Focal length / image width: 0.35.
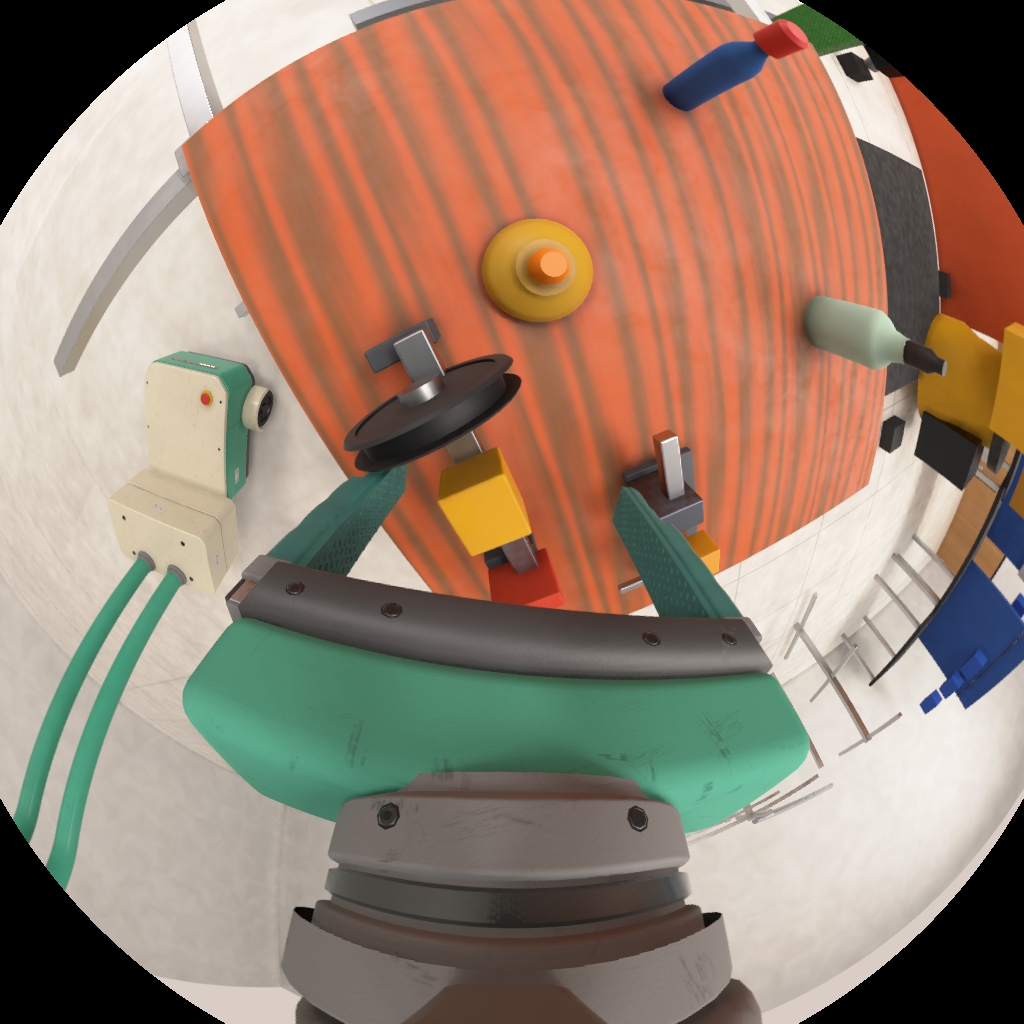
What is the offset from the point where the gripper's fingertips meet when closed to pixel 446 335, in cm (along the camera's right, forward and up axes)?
(-5.4, 5.2, 12.9)

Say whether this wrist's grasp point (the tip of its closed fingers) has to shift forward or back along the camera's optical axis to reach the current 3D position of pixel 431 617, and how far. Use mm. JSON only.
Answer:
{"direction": "back", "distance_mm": 137}

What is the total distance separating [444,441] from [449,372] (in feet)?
0.291

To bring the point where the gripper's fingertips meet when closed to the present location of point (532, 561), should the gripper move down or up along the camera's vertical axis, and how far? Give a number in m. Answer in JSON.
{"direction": "down", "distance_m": 0.058}

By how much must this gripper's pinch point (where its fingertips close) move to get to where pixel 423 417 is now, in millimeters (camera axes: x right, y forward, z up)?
(-37, -69, 25)

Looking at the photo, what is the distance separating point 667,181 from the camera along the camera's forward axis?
0.191 metres

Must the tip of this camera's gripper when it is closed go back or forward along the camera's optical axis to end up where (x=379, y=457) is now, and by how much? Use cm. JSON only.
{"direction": "back", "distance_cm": 4.5}

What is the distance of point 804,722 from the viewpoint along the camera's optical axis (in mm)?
2814

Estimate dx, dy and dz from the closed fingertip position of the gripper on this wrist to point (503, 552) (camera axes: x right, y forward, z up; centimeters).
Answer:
(-0.9, 12.2, -5.2)

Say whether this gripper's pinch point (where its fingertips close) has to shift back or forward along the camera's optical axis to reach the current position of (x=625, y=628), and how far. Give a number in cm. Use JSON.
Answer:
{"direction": "back", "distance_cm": 13.1}

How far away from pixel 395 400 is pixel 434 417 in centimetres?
9.1

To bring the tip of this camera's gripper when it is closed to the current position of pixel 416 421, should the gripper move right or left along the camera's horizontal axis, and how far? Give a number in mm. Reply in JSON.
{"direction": "left", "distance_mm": 40}

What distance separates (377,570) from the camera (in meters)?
1.334

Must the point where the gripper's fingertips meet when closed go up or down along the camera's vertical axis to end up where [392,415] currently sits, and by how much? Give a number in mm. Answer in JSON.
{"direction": "up", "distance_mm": 37}

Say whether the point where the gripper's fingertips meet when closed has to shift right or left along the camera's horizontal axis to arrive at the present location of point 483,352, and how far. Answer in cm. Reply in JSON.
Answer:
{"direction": "left", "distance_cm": 2.4}

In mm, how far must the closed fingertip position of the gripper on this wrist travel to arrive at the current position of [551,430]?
132

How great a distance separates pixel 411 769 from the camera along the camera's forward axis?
4.0 centimetres

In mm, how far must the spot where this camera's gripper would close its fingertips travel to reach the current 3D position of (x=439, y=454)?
136

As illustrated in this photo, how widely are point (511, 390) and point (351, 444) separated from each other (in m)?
0.083

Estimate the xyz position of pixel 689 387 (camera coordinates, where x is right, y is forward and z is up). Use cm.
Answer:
(17.7, 30.8, 12.4)
